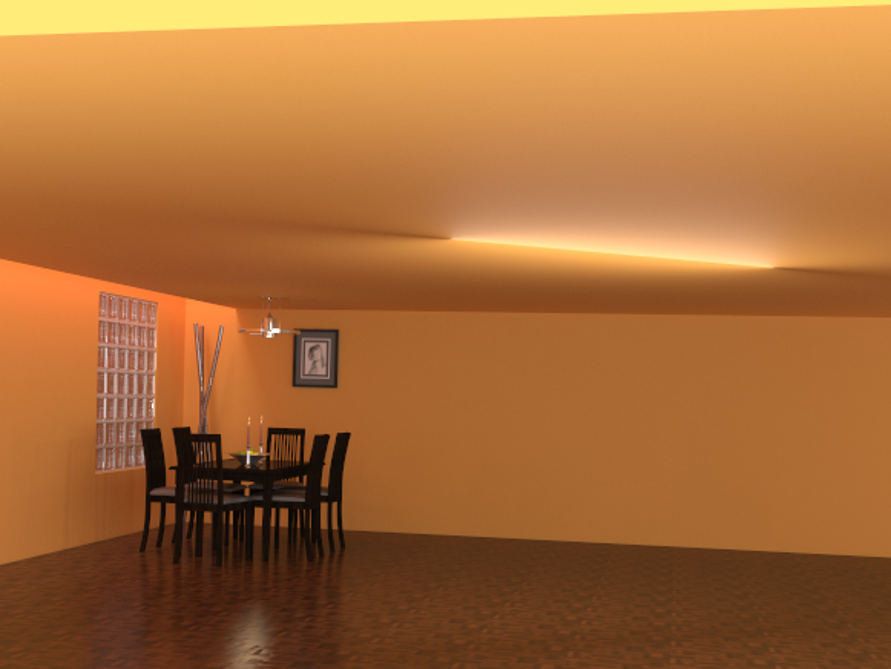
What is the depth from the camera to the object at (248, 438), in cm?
880.9
